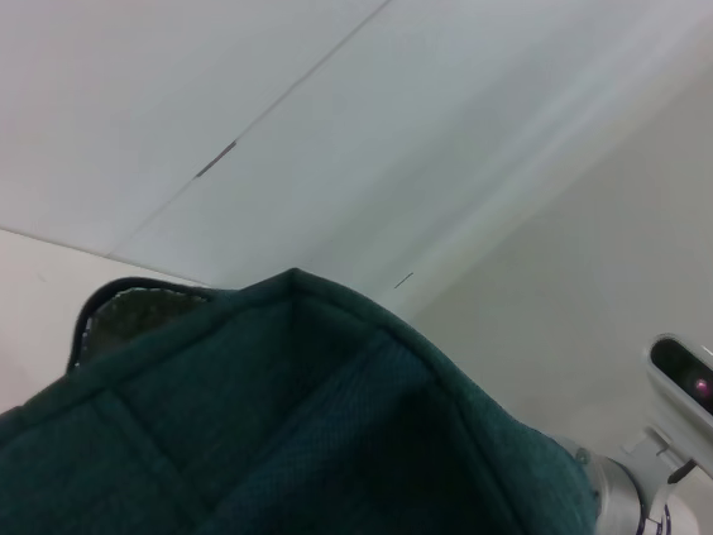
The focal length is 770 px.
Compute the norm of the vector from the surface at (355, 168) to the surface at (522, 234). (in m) 0.885
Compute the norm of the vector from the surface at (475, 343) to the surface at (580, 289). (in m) 0.249
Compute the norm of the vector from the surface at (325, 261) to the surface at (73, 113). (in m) 0.551
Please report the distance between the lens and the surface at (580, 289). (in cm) 163.2
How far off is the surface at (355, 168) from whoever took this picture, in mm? 833
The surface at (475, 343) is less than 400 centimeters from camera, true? yes
